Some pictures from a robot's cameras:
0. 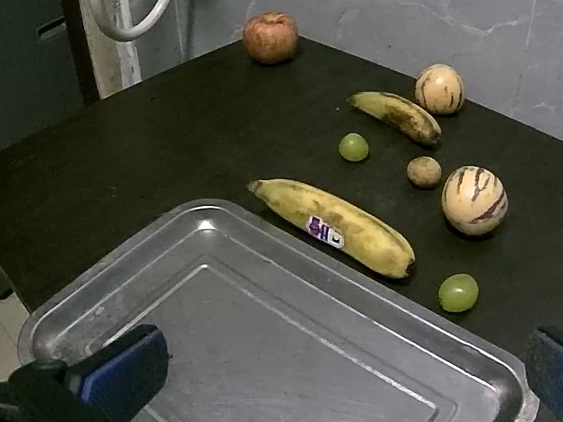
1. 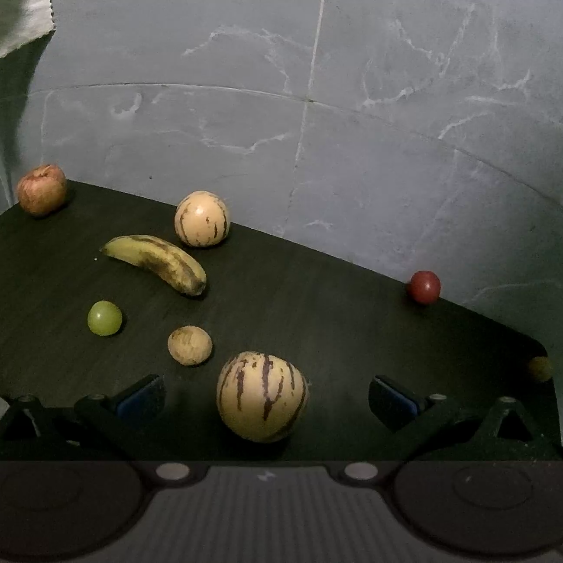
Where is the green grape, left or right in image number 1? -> left
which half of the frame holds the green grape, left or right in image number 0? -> right
